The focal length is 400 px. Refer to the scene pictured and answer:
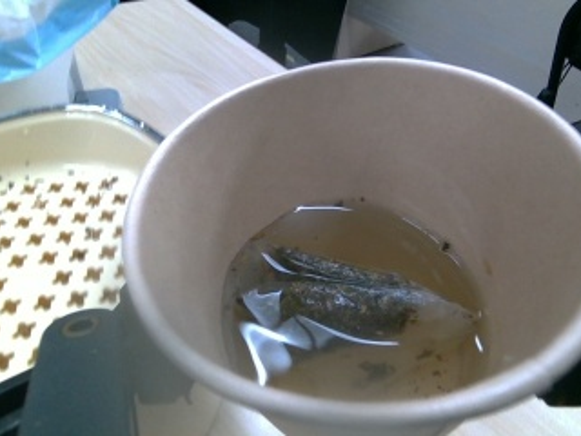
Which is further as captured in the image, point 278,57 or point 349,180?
point 278,57

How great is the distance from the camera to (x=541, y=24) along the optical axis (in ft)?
3.898

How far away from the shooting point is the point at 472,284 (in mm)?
110

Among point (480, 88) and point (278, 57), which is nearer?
point (480, 88)

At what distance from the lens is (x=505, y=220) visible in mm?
91

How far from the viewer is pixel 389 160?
119 millimetres

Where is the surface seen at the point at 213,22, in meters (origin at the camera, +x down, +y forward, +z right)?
(-0.285, 0.579, -0.112)

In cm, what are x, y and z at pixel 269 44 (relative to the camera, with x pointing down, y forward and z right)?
(-76.3, 173.5, -8.9)

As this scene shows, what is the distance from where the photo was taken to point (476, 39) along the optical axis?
136.9cm

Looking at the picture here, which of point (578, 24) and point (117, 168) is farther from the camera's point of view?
point (578, 24)

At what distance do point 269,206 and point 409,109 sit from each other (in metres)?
0.052

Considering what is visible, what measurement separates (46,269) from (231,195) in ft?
0.325

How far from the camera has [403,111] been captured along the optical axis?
0.103 metres

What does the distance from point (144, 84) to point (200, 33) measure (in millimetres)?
151

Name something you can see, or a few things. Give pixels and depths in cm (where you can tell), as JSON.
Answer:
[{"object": "tea bag", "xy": [353, 304]}, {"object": "cup", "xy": [362, 237], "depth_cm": 13.1}]

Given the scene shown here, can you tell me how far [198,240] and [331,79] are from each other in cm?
5.2

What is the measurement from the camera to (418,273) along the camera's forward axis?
0.120 metres

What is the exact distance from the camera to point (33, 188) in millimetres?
189
